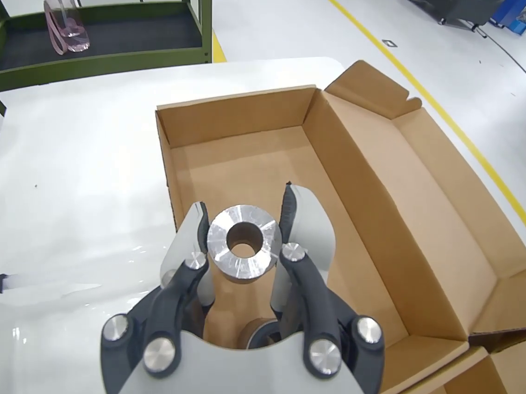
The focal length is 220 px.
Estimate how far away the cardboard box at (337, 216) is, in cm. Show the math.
Actual span ≈ 32.7 cm
Edges: (246, 94), (447, 362)
Apparent span = √((447 − 246)² + (362 − 94)²) = 335 px
Depth = focal length × actual span / apparent span = 220 × 32.7 / 335 = 21.5 cm
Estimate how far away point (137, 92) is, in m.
0.350
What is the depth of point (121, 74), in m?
0.366
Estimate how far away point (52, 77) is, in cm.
57.9
